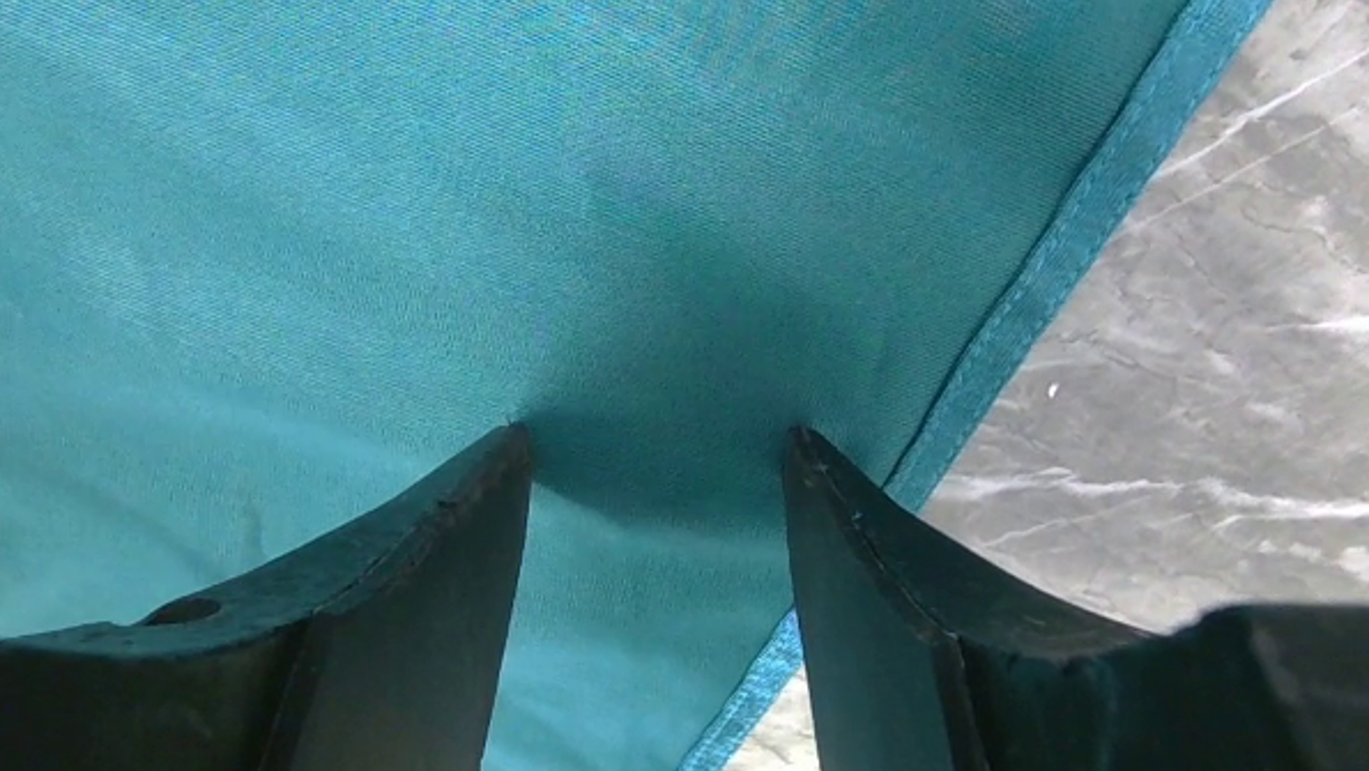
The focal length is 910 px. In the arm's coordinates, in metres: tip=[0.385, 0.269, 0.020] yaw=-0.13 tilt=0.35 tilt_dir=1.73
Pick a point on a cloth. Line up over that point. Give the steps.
Cloth: at (378, 127)
Spot straight below the gripper: (656, 439)
Gap right in the image ~ -0.037 m
Gap up in the image ~ 0.054 m
Image right, in the arm's axes = (cos(yaw), sin(yaw)) = (cos(-0.13), sin(-0.13)) = (0.992, -0.130)
Image up, in the arm's axes = (-sin(yaw), cos(yaw)) = (0.130, 0.992)
Move = gap right * image right + gap up * image up = -0.037 * (0.992, -0.130) + 0.054 * (0.130, 0.992) = (-0.030, 0.058) m
New position = tip + move = (0.385, 0.269) + (-0.030, 0.058) = (0.355, 0.327) m
Distance to move = sqrt((-0.030)**2 + 0.058**2) = 0.065 m
Lined up already (within 0.02 m)? 0.065 >= 0.02, so no
